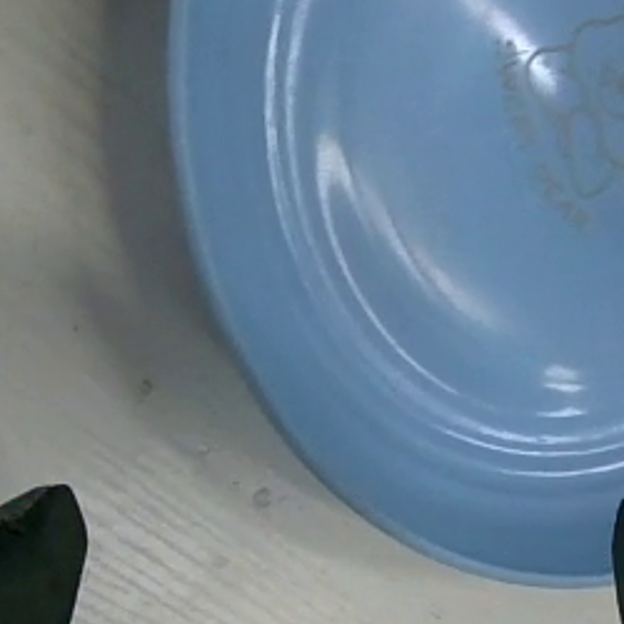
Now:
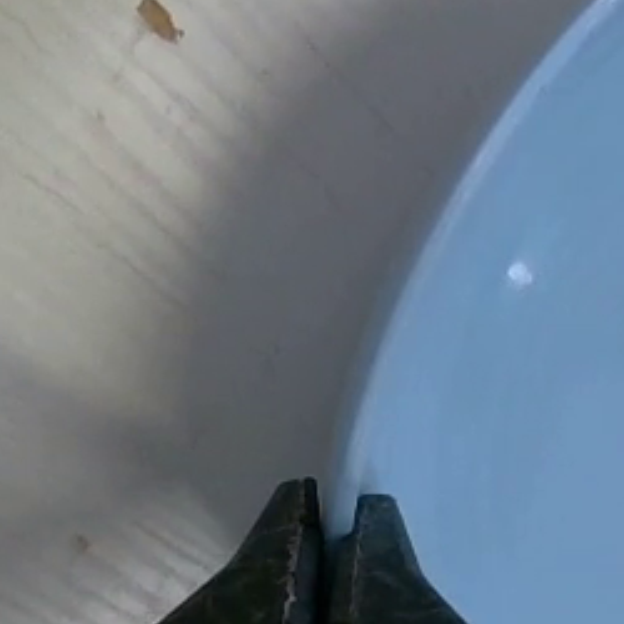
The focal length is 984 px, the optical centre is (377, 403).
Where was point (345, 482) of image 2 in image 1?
moved
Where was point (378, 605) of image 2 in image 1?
on the gripper
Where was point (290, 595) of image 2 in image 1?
on the gripper
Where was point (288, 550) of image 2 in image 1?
on the gripper
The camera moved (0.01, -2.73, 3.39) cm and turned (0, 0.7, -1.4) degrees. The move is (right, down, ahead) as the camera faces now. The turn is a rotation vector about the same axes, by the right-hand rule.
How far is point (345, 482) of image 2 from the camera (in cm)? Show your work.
Same point in image 1: it moved, so can't triangulate
Estimated depth: about 13.4 cm
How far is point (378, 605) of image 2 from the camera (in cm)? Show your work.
Same point in image 1: it moves with the camera, so can't triangulate
Estimated depth: about 9.7 cm
